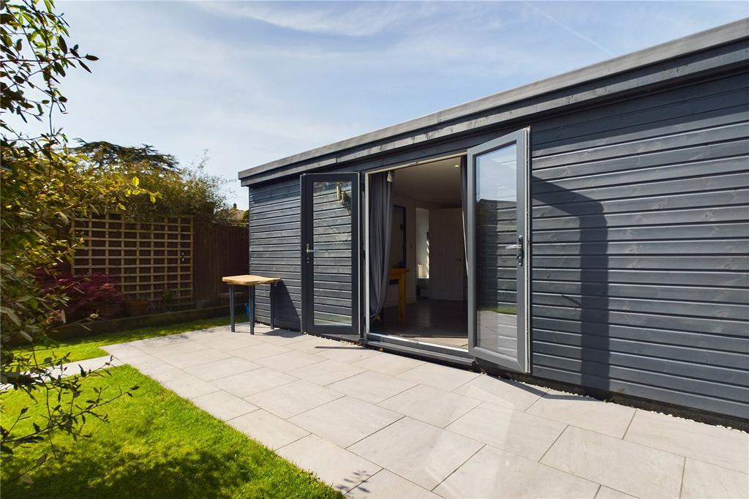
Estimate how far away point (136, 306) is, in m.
6.043
